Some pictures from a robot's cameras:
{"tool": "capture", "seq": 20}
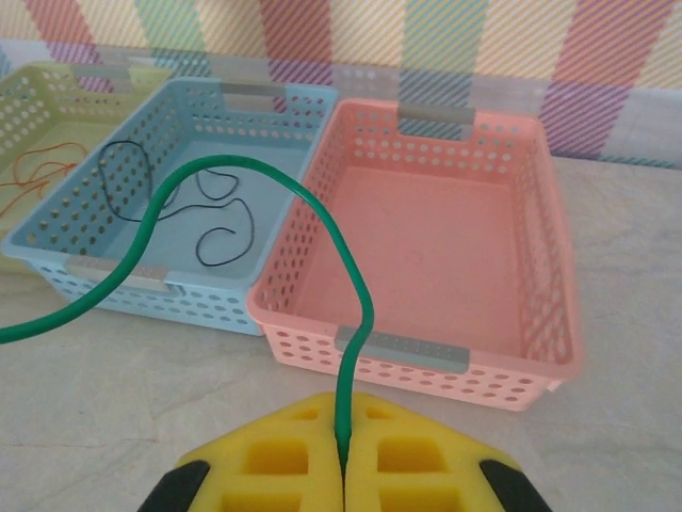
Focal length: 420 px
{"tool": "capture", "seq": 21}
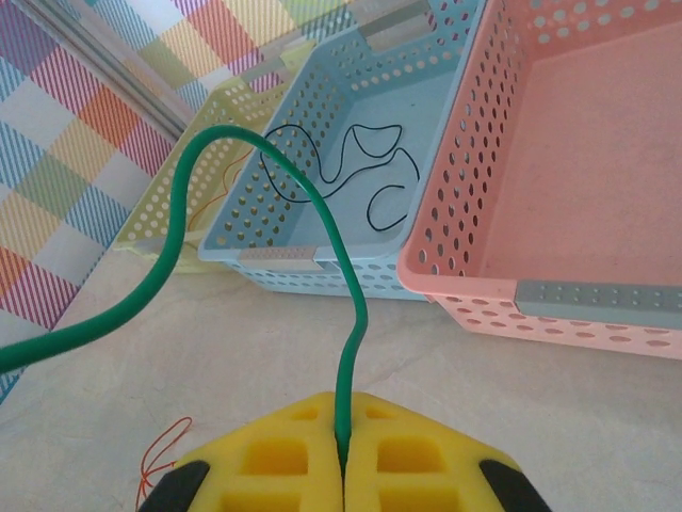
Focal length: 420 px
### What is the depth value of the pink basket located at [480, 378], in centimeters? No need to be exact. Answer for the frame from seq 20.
27

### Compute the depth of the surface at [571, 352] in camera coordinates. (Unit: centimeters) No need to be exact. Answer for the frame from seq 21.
23

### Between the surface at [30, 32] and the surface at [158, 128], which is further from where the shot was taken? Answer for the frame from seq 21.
surface at [158, 128]

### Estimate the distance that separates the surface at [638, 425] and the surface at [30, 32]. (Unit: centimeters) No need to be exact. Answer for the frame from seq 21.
96

